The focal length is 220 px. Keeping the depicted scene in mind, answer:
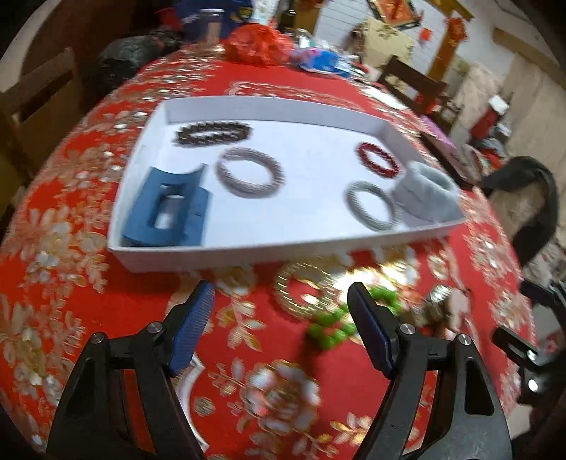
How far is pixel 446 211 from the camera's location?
0.190 m

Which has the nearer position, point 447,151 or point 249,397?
point 249,397

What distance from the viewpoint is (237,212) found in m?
0.167

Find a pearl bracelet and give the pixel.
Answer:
[304, 294]

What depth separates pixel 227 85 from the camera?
0.335 meters

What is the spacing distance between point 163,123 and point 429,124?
2.613 meters

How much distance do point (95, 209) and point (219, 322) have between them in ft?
0.493

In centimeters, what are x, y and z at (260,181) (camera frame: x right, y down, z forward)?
(-1.7, -4.5, 19.0)

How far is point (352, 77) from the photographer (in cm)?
61.4

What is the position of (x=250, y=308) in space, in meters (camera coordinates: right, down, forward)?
(-0.019, 0.048, 0.130)

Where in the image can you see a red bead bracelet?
(379, 159)

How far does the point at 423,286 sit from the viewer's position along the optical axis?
0.165 metres

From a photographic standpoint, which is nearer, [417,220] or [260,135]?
[417,220]

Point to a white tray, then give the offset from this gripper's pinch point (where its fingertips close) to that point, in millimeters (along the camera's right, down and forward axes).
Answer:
(219, 260), offset (-36, -17, -2)

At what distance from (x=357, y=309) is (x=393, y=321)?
24 millimetres

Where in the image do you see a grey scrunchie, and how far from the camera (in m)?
(425,195), 0.188 m

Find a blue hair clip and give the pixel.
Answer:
(166, 209)

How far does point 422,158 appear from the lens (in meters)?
0.248

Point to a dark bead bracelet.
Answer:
[212,133]

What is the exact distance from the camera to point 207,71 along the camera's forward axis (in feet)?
1.260

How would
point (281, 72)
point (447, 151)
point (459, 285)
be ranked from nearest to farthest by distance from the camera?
1. point (459, 285)
2. point (447, 151)
3. point (281, 72)

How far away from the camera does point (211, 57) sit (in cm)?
49.3

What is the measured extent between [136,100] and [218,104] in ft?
0.626
